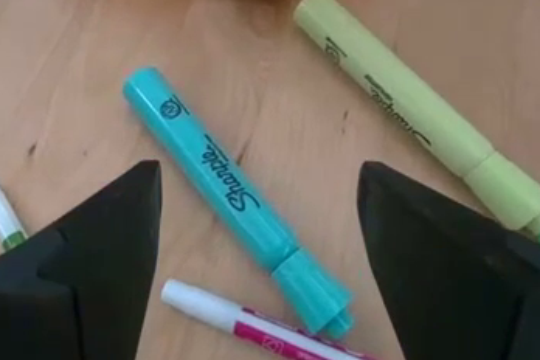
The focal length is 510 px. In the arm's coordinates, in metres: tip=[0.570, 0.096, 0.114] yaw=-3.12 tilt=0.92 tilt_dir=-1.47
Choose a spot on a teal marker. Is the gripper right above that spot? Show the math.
Teal marker: at (231, 197)
Going straight down, the gripper lands at: (260, 286)
Error right in the picture: about -0.008 m
Error up in the picture: about 0.027 m
Picture right, in the arm's axes = (cos(yaw), sin(yaw)) = (cos(-3.12), sin(-3.12)) = (-1.000, -0.022)
Picture up, in the arm's axes = (-sin(yaw), cos(yaw)) = (0.022, -1.000)
Move = error right * picture right + error up * picture up = -0.008 * (-1.000, -0.022) + 0.027 * (0.022, -1.000) = (0.009, -0.027) m
New position = tip + move = (0.570, 0.096) + (0.009, -0.027) = (0.579, 0.069) m
Length of the move = sqrt(0.009^2 + (-0.027)^2) = 0.028 m
Lined up (within 0.02 m)? 0.028 >= 0.02, so no
